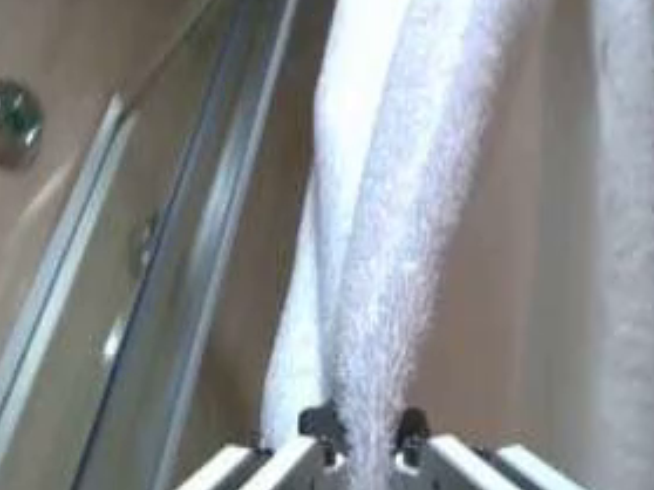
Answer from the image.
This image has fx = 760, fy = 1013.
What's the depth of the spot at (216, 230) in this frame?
661 millimetres from the camera.
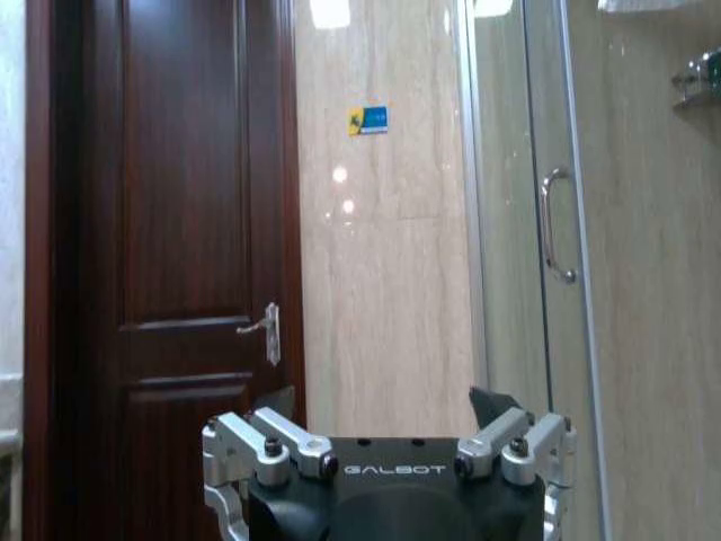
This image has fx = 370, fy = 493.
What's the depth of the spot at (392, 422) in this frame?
1078 millimetres from the camera.
